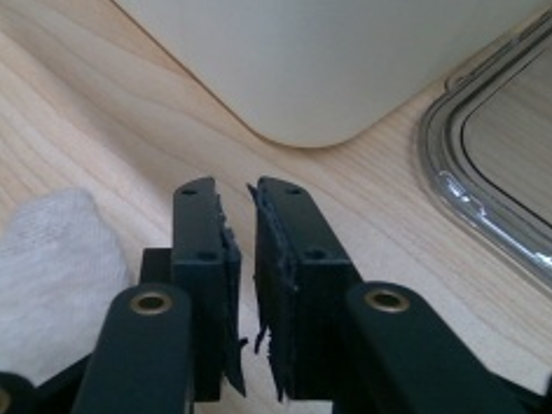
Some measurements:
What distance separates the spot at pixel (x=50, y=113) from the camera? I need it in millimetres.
In this image, the depth of the spot at pixel (x=50, y=113) is roughly 162 millimetres.

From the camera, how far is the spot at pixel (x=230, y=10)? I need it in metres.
The estimated depth of the spot at pixel (x=230, y=10) from the camera is 0.132 metres.

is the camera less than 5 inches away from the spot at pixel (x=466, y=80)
No

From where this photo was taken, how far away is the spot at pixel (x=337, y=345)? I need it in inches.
The range from the camera to the spot at pixel (x=337, y=345) is 2.9 inches.

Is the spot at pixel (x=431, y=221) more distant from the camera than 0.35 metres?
No

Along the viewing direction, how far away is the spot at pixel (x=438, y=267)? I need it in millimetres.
From the viewpoint of this photo, the spot at pixel (x=438, y=267) is 150 millimetres away.

